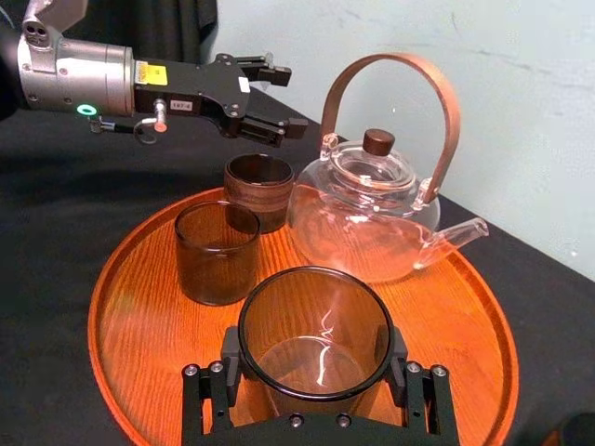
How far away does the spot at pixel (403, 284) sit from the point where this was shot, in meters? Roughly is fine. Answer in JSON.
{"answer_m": 0.34}

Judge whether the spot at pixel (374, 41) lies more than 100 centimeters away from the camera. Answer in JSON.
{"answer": false}

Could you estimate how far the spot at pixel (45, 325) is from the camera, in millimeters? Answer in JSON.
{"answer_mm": 262}

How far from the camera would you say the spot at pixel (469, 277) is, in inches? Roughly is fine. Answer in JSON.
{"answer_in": 14}

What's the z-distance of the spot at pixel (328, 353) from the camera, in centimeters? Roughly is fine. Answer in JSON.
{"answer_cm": 20}

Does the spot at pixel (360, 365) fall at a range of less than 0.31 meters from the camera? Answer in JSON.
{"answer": true}

